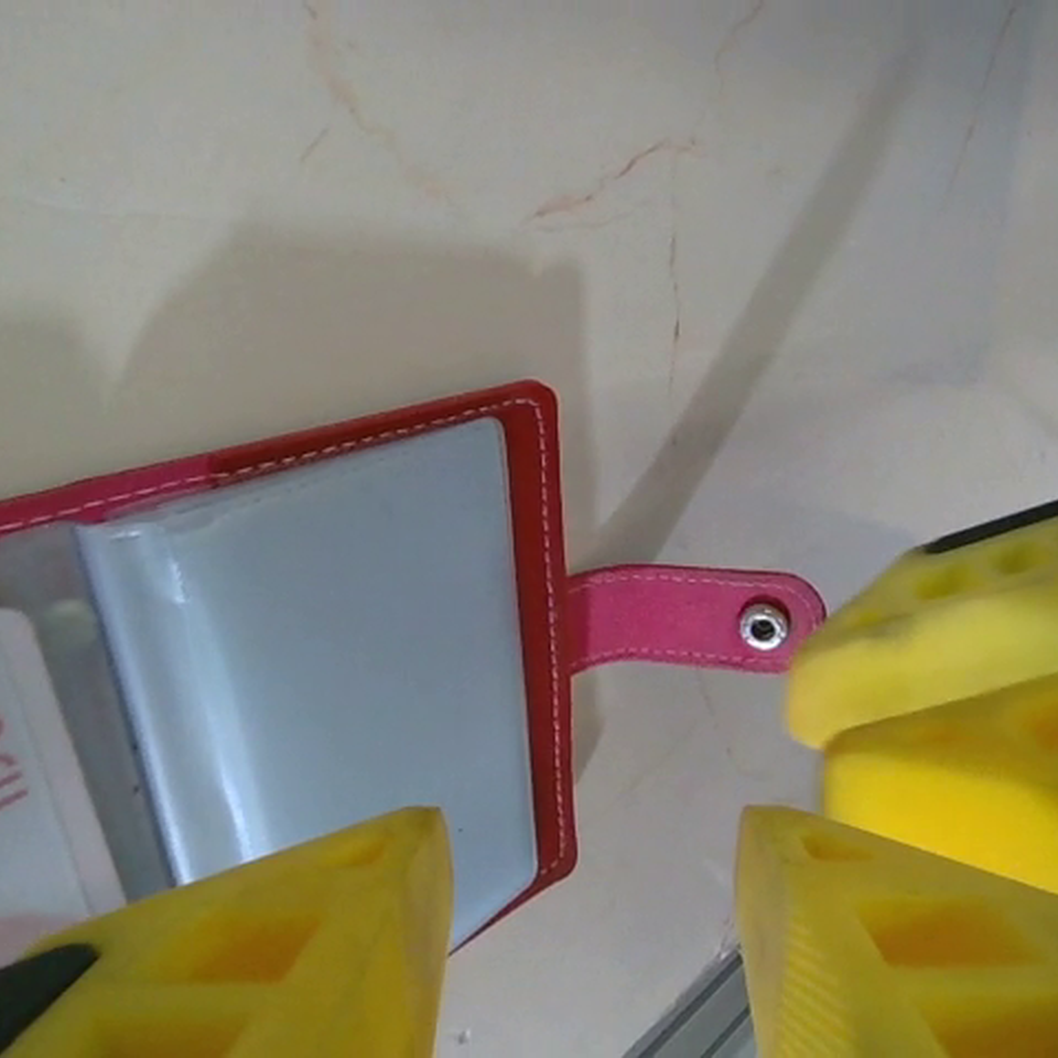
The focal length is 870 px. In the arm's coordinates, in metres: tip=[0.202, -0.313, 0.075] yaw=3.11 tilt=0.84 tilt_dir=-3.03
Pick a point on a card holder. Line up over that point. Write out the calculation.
Card holder: pixel (314, 640)
Where the gripper would land: (340, 697)
Error right in the picture: about -0.002 m
Error up in the picture: about 0.010 m
Picture right, in the arm's axes = (cos(yaw), sin(yaw)) = (cos(3.11), sin(3.11)) = (-1.000, 0.032)
Picture up, in the arm's axes = (-sin(yaw), cos(yaw)) = (-0.032, -1.000)
Move = error right * picture right + error up * picture up = -0.002 * (-1.000, 0.032) + 0.010 * (-0.032, -1.000) = (0.002, -0.010) m
Target = tip + move = (0.202, -0.313) + (0.002, -0.010) = (0.204, -0.323) m
Distance to move = sqrt(0.002^2 + (-0.010)^2) = 0.010 m
Lined up to begin with (within 0.02 m)? 0.010 < 0.02, so yes
